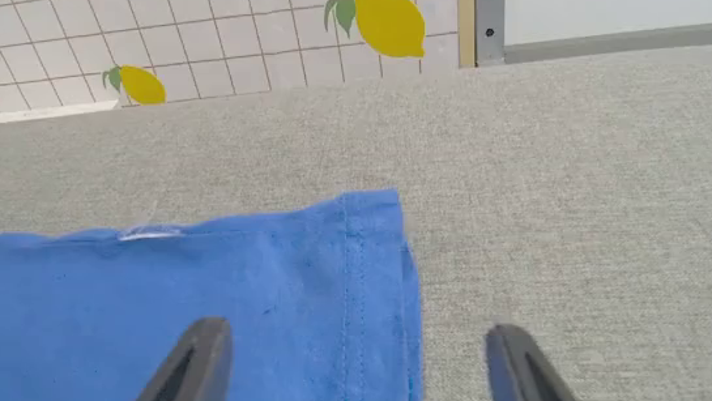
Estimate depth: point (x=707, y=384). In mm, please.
It's about 159 millimetres away.
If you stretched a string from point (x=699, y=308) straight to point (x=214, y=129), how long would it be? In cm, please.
I'd say 22.2 centimetres.
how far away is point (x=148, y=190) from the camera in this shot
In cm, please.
About 26.8 centimetres from the camera.
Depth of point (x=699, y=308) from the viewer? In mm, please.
180 millimetres or so.
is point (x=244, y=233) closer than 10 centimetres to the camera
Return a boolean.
False
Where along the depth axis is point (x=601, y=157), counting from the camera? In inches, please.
Estimated at 9.9 inches.
